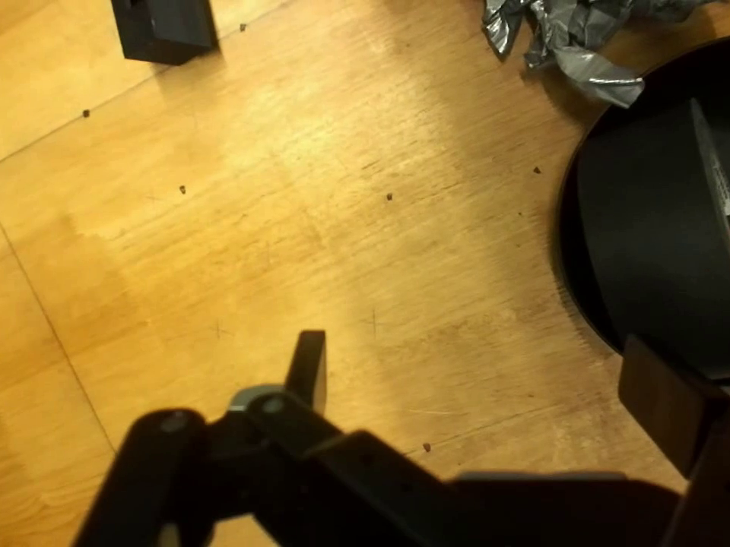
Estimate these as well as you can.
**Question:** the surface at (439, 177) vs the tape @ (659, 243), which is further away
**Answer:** The surface at (439, 177) sits farther back.

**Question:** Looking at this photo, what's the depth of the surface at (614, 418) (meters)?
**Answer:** I'd say 0.353 metres.

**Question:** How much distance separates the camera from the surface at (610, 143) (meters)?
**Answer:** 0.245 metres, roughly.

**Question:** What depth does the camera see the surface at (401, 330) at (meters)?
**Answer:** Close to 0.371 metres.

